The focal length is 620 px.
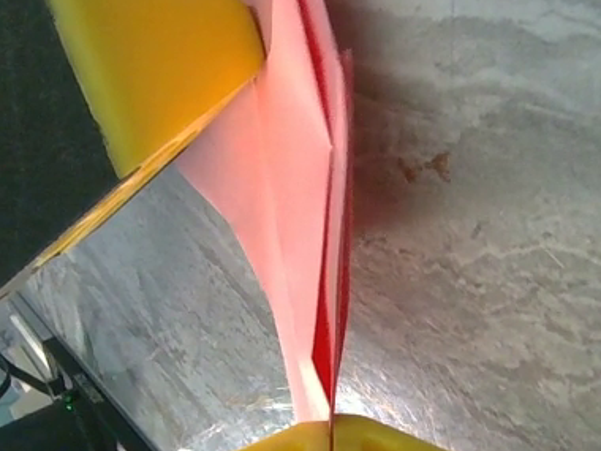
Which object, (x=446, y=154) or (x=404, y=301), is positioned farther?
(x=404, y=301)

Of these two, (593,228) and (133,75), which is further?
(133,75)

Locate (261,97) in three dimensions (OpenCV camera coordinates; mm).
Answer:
(-8, -26, 126)

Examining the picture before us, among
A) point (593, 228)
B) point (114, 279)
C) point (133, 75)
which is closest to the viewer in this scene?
point (593, 228)

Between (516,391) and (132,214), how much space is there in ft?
0.54

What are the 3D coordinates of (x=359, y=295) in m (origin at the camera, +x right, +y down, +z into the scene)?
(0.012, 0.014, 0.126)

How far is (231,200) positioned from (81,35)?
61 mm

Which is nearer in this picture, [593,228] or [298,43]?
[593,228]

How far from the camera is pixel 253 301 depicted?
0.17 metres

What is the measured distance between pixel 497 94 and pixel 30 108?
0.07 meters

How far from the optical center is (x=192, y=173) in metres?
0.17

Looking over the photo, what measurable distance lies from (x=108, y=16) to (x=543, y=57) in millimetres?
68

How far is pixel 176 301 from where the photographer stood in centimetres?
22.0

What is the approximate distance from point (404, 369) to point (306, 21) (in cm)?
6.8

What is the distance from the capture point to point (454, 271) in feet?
0.33

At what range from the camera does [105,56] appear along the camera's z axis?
3.99 inches

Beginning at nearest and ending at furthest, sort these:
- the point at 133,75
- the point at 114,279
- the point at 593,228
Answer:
the point at 593,228 → the point at 133,75 → the point at 114,279

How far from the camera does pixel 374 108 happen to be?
0.344ft

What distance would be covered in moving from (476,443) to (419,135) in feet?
0.19

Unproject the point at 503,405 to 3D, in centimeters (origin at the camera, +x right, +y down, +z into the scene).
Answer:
(3.4, 3.0, 10.2)

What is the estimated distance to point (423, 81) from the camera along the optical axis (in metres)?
0.09

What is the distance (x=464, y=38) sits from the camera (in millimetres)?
85

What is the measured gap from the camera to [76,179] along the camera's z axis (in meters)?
0.10
